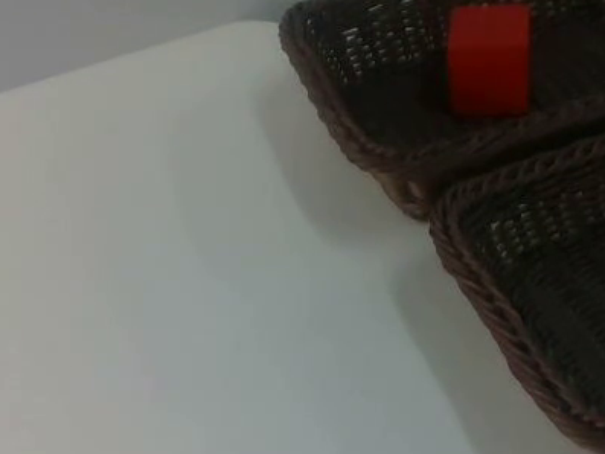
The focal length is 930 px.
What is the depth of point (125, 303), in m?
0.551
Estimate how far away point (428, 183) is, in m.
0.526
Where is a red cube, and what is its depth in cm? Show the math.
Pixel: (488, 35)
Edges: (489, 6), (489, 116)
Span in pixels = 116 - 6 = 110 px
Physical span ~ 6.7 cm
Depth = focal length * physical span / span in pixels = 930 * 6.7 / 110 = 56.6 cm
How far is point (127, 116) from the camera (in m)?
0.671
